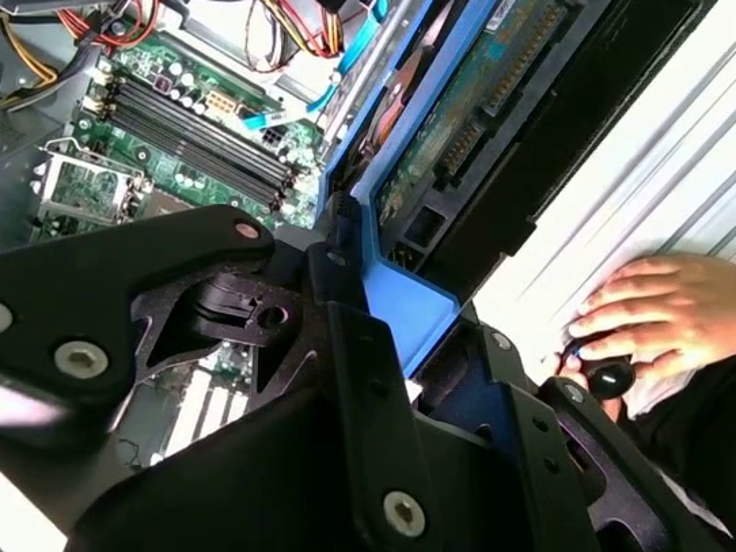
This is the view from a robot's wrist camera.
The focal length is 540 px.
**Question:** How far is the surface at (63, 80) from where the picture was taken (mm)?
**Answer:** 354 mm

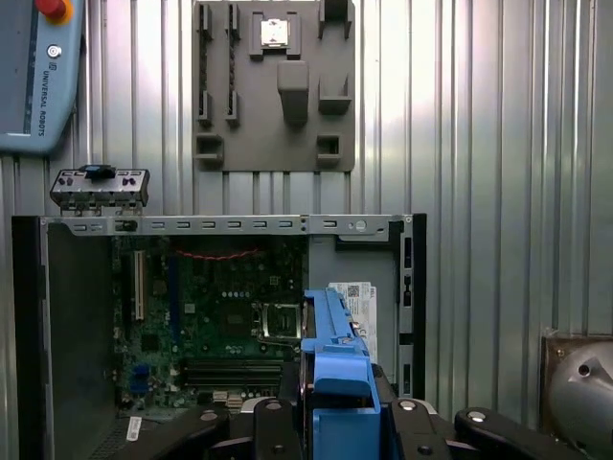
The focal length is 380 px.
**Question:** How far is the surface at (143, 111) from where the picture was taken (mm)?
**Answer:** 495 mm

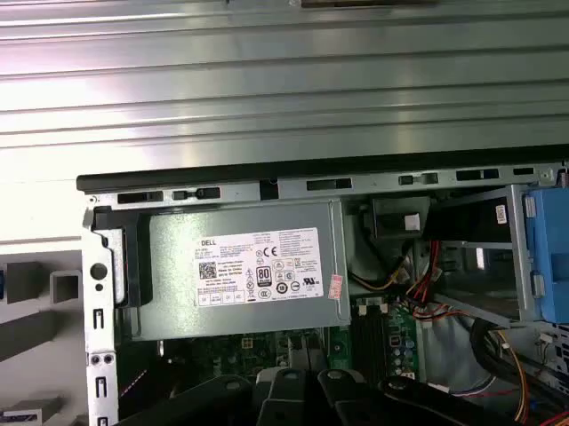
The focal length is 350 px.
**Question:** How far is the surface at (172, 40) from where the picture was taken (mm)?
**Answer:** 385 mm

